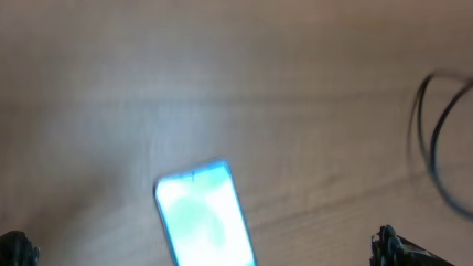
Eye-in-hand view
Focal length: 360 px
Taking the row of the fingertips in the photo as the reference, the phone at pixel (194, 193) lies above it.
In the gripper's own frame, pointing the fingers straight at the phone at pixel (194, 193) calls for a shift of 1.0 centimeters to the left and 13.4 centimeters down.
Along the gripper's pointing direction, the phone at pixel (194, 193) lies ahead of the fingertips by 20.0 centimeters.
